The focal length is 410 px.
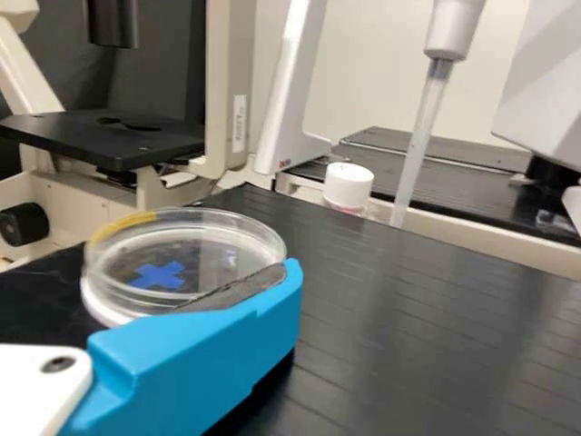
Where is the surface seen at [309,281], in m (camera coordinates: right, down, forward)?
(0.008, 0.028, 0.177)

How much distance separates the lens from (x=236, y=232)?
19.2 cm

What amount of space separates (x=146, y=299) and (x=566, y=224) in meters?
0.28

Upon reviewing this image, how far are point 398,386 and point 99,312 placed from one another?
4.00 inches

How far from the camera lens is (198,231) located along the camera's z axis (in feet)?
0.62

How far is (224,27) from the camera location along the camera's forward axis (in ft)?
0.85

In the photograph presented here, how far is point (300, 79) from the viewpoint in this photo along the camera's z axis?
0.993 feet

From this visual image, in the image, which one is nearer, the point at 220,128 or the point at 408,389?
the point at 408,389

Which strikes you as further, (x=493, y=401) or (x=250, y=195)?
(x=250, y=195)

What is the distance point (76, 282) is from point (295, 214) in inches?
4.93

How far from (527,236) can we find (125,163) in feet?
0.88

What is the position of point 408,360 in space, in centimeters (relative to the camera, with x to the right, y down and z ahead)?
(3.9, 4.8, 13.7)

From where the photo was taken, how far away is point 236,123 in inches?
11.23

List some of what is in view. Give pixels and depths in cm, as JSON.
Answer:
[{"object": "pipette", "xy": [436, 101], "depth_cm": 26.3}, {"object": "blue cross", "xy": [158, 275], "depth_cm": 15.5}, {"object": "white-capped bottle", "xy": [348, 187], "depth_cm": 27.1}]

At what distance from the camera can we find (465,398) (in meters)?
0.12

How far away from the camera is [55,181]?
0.28m

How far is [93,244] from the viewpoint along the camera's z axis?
0.16m
